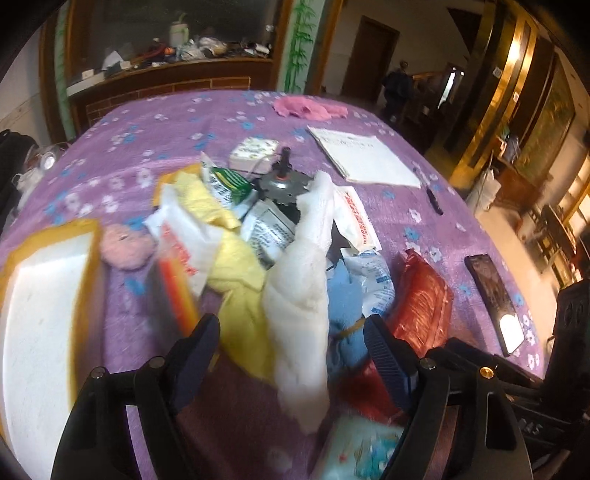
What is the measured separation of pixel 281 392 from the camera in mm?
118

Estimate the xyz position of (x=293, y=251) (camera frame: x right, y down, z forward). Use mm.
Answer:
(1, -2, 143)

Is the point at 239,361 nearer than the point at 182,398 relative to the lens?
No

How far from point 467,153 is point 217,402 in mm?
2291

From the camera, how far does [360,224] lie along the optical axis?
20.9 centimetres

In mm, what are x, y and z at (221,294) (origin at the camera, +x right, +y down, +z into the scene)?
(-59, 33, 181)

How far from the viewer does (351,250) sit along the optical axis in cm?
19.9

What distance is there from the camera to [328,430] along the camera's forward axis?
12.5 centimetres

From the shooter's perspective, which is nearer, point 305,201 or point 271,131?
point 305,201

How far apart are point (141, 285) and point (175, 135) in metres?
0.32

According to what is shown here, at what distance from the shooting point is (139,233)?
17.8 cm

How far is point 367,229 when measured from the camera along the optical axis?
22.1 cm

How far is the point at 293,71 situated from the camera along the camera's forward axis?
1.02 metres

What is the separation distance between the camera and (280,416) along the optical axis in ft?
0.43

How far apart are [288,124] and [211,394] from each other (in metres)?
0.47

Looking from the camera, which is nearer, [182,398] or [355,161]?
[182,398]

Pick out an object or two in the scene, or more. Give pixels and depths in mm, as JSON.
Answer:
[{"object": "long white fluffy cloth", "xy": [299, 295], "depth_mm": 132}, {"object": "round pink plush", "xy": [127, 246], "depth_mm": 160}, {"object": "pink cloth", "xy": [307, 106], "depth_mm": 456}, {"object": "yellow cloth", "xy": [236, 273], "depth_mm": 155}, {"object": "blue cloth", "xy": [343, 295], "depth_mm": 160}, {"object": "purple flowered cover", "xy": [148, 147], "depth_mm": 308}]

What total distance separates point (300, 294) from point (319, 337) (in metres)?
0.03
